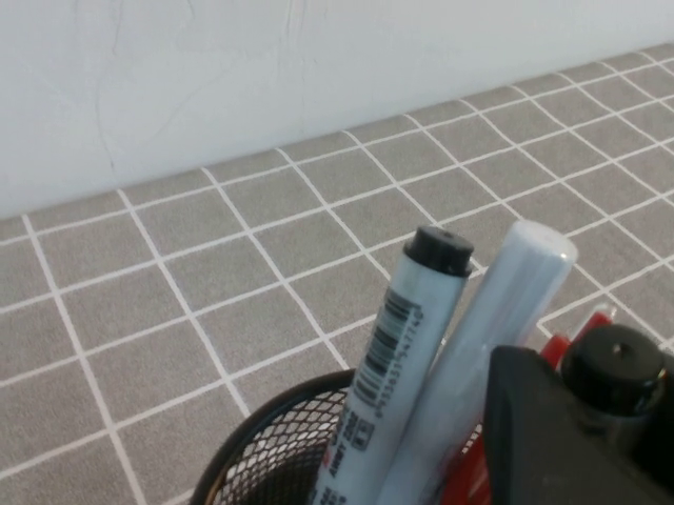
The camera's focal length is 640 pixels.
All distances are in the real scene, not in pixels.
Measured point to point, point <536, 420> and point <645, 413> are 0.9 inches apart.
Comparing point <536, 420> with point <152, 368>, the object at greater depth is point <152, 368>.
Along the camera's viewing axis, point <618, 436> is 4.2 inches out.
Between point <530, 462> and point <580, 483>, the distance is 0.3 inches.
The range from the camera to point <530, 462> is 3.2 inches.
